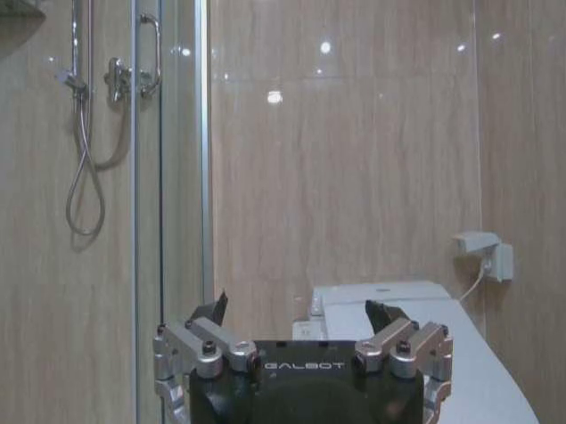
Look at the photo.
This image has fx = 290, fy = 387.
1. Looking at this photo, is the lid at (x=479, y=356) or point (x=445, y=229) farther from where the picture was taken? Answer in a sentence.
Between point (x=445, y=229) and the lid at (x=479, y=356), the one that lies farther from the camera is point (x=445, y=229).
